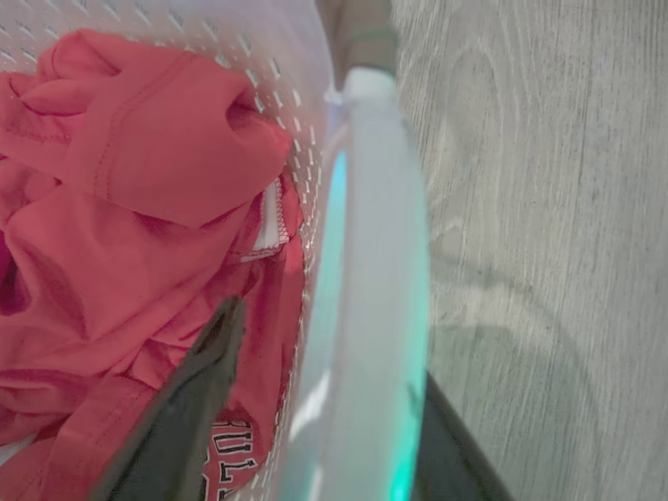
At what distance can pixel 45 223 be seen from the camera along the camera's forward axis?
0.130 m

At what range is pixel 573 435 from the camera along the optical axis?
20.9 cm

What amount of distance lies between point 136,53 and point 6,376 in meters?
0.159

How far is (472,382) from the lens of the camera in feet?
0.688

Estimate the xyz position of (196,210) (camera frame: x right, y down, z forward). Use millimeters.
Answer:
(-53, -15, 126)

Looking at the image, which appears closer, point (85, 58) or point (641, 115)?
point (85, 58)

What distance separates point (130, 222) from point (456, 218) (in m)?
0.177

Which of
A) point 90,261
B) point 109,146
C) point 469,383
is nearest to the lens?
point 109,146

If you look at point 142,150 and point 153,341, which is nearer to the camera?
point 142,150

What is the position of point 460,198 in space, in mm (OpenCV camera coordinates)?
(75, -31, 216)

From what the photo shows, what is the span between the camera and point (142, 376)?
0.491 ft

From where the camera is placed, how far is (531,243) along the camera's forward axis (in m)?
0.216

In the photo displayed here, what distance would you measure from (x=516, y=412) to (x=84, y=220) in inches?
9.71

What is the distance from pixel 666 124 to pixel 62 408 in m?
0.374

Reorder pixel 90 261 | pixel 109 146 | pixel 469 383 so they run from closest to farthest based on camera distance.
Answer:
pixel 109 146, pixel 90 261, pixel 469 383

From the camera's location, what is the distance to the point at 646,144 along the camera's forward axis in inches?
8.69

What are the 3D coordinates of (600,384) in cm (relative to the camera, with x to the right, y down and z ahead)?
(15.4, 7.8, 21.1)

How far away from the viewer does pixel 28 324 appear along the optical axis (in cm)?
13.3

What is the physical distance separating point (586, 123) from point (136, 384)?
0.950 feet

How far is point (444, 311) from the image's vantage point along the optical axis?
0.696 ft

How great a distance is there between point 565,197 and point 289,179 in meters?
0.167

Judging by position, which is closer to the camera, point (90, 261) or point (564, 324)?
point (90, 261)

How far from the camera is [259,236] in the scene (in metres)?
0.161
